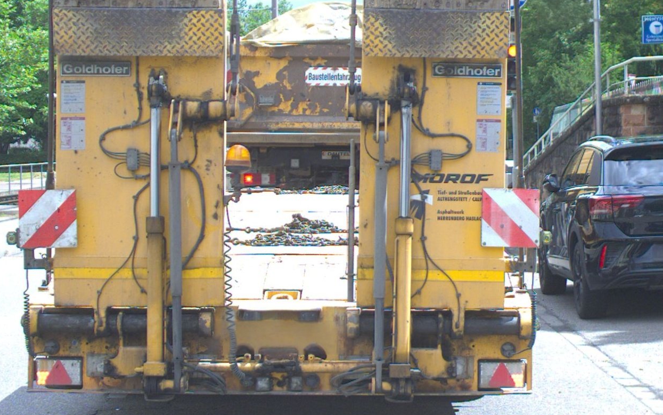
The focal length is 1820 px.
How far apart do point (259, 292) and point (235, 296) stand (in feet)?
1.76

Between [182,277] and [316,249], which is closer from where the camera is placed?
[182,277]

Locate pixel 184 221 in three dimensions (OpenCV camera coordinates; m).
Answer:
(-0.71, 0.06, 8.87)

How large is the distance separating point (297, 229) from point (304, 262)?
3.30 metres

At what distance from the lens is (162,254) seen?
8.97 m

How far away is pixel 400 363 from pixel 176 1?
206cm

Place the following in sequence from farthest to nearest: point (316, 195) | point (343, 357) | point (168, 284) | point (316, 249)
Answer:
point (316, 195) → point (316, 249) → point (343, 357) → point (168, 284)

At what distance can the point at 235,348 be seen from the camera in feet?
30.1

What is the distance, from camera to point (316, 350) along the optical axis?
927 centimetres

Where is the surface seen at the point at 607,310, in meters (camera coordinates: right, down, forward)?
(2.34, 0.86, 15.45)

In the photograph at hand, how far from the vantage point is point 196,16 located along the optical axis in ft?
29.0

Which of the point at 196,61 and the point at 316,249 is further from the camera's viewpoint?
the point at 316,249

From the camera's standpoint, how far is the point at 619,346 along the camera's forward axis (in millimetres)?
13954

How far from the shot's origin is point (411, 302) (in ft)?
29.1

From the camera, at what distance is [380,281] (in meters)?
9.16

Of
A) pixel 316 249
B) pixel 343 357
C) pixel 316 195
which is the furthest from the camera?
pixel 316 195

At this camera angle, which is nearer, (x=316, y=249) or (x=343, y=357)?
(x=343, y=357)

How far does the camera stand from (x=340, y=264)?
10.5 m

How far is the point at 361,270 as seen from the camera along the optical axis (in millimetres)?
9998

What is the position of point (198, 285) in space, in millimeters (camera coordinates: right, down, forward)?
(-654, 383, 9032)

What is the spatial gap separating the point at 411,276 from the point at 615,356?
15.6ft

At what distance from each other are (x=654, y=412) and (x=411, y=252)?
244 cm

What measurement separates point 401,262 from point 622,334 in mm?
6222
